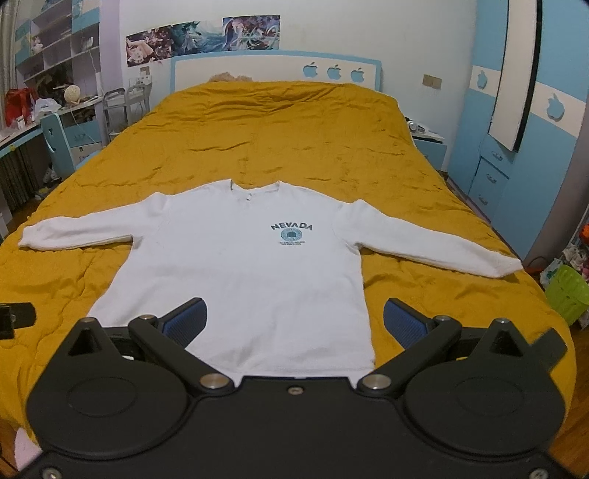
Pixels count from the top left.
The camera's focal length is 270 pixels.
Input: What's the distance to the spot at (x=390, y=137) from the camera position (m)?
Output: It's 1.301m away.
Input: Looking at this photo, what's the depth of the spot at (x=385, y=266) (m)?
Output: That's 0.527m.
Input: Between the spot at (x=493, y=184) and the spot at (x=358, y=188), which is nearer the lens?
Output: It looks like the spot at (x=358, y=188) is nearer.
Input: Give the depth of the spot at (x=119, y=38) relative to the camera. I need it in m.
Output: 1.264m.
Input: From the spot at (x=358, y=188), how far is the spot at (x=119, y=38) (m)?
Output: 2.035m
